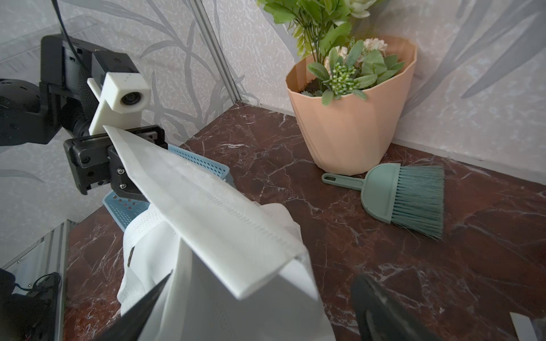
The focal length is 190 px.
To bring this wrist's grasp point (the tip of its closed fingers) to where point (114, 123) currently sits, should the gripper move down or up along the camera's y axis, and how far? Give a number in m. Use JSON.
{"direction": "up", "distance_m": 0.101}

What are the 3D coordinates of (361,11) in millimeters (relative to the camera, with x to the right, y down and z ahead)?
(120, -191, 243)

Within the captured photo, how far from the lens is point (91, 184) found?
22.3 cm

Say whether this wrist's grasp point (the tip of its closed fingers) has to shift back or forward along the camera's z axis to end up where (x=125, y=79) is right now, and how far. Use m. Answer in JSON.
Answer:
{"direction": "forward", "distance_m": 0.083}

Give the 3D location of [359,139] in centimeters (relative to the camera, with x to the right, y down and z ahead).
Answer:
(14.9, -5.0, 30.9)

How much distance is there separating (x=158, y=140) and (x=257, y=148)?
1.039ft

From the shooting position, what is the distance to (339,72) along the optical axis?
0.256m

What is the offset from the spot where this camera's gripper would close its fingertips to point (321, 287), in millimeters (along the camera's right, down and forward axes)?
(81, 110, 190)

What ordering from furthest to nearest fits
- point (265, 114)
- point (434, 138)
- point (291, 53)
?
point (265, 114)
point (291, 53)
point (434, 138)

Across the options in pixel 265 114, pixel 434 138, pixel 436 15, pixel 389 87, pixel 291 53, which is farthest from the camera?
pixel 265 114

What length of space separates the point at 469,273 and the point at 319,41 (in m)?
0.368

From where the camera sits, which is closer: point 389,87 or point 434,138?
point 389,87

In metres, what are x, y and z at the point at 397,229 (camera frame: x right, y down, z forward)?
(0.207, 0.084, 0.303)

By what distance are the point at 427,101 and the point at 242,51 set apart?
1.787ft

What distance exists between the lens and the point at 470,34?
27.4 centimetres

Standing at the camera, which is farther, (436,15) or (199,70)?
(199,70)

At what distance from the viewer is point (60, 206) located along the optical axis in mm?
604

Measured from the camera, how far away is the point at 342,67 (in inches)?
10.00

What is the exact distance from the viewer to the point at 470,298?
9.05 inches

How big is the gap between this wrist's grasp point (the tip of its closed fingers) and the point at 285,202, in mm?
310

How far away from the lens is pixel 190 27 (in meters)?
0.666

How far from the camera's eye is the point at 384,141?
1.097 feet

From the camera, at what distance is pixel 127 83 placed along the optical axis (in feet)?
0.582

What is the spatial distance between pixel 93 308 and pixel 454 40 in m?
0.773

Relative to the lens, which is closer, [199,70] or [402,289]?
[402,289]

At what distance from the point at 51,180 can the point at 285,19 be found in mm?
766

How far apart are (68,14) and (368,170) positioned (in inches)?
31.80
